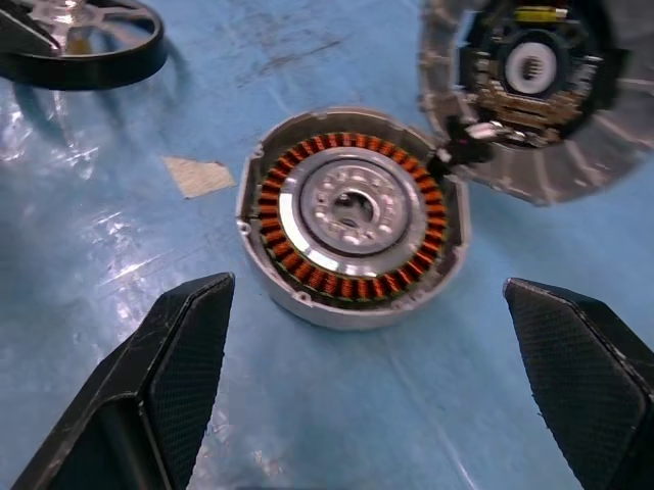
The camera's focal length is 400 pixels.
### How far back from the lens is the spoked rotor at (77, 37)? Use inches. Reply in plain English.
It's 7.2 inches away.

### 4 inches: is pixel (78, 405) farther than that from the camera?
No

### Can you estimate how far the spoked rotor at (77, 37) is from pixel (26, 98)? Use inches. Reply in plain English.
Straight line: 1.8 inches.

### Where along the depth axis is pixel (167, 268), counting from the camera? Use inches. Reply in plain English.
Close to 6.8 inches.

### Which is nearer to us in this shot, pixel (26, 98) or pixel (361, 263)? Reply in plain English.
Pixel (361, 263), by the look of it.

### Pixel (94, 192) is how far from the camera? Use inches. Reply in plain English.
Depth: 7.2 inches.

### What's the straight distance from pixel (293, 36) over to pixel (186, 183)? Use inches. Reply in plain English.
Just about 4.7 inches.

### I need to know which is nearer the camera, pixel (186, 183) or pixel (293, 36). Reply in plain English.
Pixel (186, 183) is closer.

